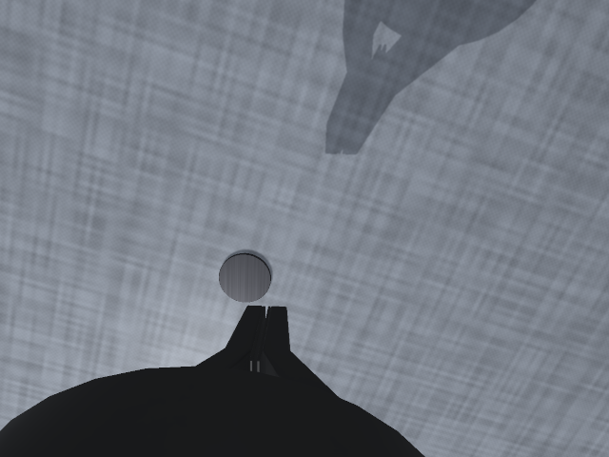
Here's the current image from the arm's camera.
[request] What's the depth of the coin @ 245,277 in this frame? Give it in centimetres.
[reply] 15.8 cm.
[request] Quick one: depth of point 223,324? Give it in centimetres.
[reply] 16.7 cm.
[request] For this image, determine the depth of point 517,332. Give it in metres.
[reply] 0.168 m.
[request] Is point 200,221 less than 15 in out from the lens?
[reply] Yes.
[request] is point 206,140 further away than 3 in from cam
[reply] Yes.
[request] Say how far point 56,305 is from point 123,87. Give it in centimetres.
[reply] 10.9 cm.
